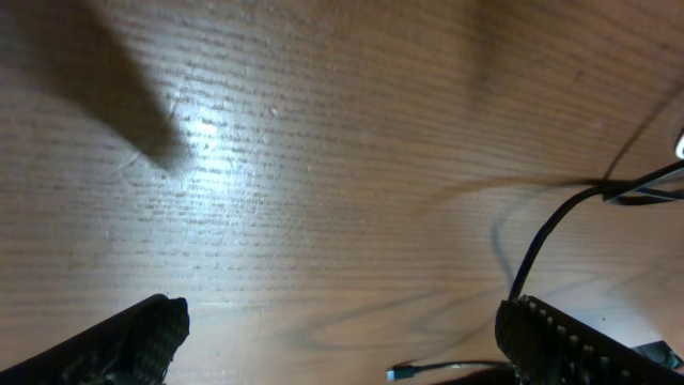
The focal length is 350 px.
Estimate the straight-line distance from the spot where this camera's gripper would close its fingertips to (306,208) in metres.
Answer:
0.052

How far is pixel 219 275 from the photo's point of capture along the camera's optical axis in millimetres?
149

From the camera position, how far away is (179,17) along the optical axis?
0.080 metres

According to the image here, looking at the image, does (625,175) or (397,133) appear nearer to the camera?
(397,133)

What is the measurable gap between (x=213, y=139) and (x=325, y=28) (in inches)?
1.81

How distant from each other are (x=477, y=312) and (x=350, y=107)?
23.3 cm

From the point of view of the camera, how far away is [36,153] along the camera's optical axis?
3.59 inches

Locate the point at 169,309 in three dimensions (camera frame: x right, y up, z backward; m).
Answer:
(-0.048, -0.032, -0.094)

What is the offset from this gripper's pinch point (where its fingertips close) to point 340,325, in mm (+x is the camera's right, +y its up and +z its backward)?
(-2, -50, -123)

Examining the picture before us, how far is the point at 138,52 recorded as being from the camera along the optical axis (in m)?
0.083

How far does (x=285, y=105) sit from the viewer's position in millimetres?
104

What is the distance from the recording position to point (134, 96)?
0.292 ft

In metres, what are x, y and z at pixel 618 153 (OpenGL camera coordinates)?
(0.142, 0.021, -0.179)

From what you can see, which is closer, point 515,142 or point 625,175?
point 515,142

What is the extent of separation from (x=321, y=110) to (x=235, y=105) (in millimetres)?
26

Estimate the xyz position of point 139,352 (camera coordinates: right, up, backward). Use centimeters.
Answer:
(-4.8, -3.7, -8.0)

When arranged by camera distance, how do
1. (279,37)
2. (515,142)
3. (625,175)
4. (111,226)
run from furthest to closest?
(625,175), (515,142), (111,226), (279,37)

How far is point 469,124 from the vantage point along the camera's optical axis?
132 mm

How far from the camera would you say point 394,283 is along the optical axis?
0.202 m

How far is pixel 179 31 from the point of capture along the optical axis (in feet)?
0.269

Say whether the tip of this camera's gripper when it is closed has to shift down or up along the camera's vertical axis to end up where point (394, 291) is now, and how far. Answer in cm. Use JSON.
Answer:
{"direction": "down", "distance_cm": 2.5}

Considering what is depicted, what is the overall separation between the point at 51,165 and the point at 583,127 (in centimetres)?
19.9

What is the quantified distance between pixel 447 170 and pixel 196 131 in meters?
0.098

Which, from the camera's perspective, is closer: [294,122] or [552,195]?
[294,122]

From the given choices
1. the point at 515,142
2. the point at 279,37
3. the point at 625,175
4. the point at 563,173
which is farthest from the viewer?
the point at 625,175

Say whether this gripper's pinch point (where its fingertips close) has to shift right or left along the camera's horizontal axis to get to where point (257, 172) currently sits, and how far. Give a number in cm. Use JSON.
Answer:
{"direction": "left", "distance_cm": 2.9}

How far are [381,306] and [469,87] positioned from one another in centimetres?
14.5
